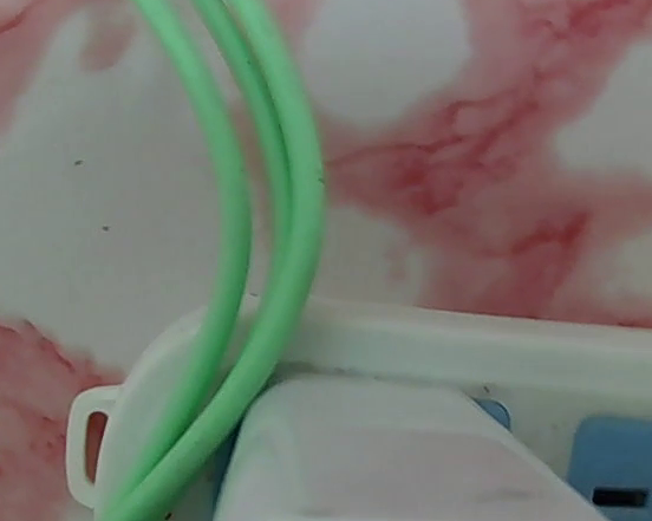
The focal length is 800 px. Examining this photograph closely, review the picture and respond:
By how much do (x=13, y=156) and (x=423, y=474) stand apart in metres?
0.086

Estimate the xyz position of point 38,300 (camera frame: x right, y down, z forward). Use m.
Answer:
(-0.044, 0.006, 0.117)

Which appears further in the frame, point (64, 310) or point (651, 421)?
point (64, 310)

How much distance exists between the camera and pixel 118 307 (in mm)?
117

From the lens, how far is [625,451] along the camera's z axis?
0.090m

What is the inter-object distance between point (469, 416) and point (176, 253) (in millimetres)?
56

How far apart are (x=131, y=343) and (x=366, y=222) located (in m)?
0.039

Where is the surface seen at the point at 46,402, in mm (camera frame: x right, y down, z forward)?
(-43, 21, 117)

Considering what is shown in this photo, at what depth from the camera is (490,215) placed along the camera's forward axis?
0.390ft

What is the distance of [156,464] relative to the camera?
0.276 ft

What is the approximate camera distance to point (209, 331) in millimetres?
90

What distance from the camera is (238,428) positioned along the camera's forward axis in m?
0.086

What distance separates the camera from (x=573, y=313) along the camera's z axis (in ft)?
0.392

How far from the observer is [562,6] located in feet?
0.391

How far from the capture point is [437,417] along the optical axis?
0.077 metres

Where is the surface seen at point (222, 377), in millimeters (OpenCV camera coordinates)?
(-12, 13, 88)

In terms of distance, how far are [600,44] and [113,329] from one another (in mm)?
88

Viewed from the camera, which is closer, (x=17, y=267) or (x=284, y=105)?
(x=284, y=105)

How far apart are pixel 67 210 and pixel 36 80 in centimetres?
2.1

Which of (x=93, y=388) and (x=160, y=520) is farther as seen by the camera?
(x=93, y=388)
